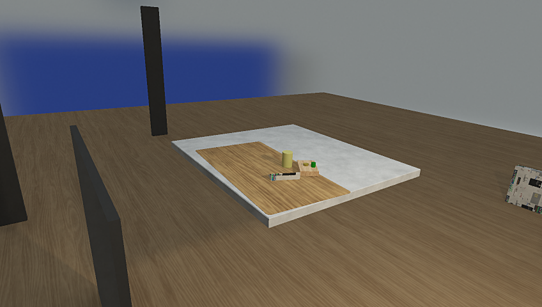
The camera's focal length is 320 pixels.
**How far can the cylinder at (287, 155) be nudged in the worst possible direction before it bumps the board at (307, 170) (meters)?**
0.02

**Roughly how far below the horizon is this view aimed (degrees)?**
19

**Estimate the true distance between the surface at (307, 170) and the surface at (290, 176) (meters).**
0.07

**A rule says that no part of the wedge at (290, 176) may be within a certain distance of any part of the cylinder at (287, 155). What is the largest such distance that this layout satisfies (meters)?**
0.05

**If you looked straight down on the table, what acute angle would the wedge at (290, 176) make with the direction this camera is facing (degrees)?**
77

